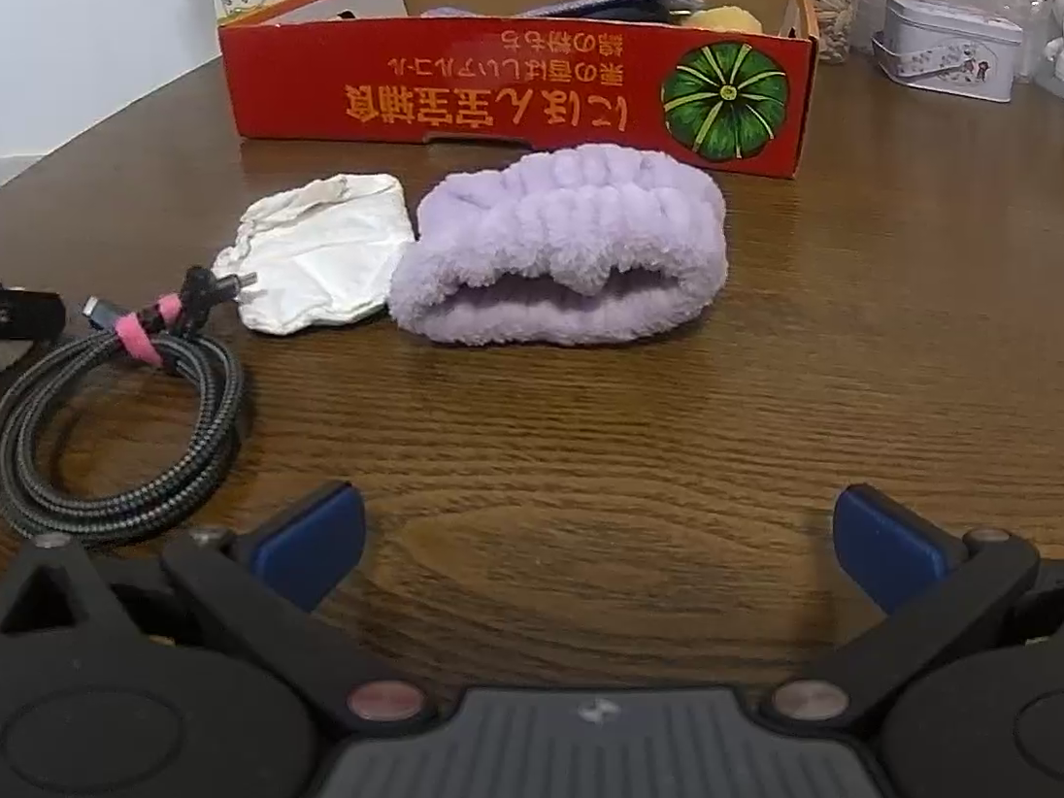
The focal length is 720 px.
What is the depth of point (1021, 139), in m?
0.418
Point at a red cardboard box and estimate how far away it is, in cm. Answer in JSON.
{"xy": [344, 58], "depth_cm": 34.1}
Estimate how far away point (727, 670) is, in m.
0.136
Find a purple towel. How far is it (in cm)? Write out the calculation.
Pixel: (591, 243)
Edges: (415, 245), (725, 245)
Size in the image = 725 - 415 = 310 px
True size ≈ 8.9 cm
Distance = focal length * true size / size in the image = 720 * 8.9 / 310 = 20.7 cm
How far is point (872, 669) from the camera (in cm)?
6.0
